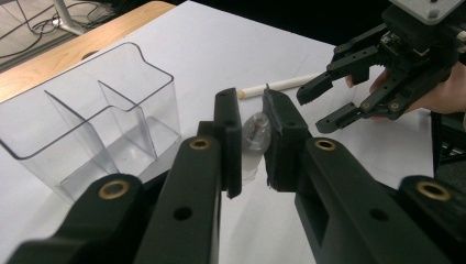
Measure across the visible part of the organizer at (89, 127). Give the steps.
Real size ≈ 12.5 cm
Edge pixels: (22, 163), (174, 87)
Size in the image = √((174 − 22)² + (163 − 87)²) = 170 px
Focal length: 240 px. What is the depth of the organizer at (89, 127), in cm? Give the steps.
Depth = focal length × real size / size in the image = 240 × 12.5 / 170 = 17.6 cm
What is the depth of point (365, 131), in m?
0.31
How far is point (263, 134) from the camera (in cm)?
9.7
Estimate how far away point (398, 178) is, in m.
0.27
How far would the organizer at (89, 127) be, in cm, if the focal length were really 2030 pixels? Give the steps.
Depth = focal length × real size / size in the image = 2030 × 12.5 / 170 = 149.3 cm
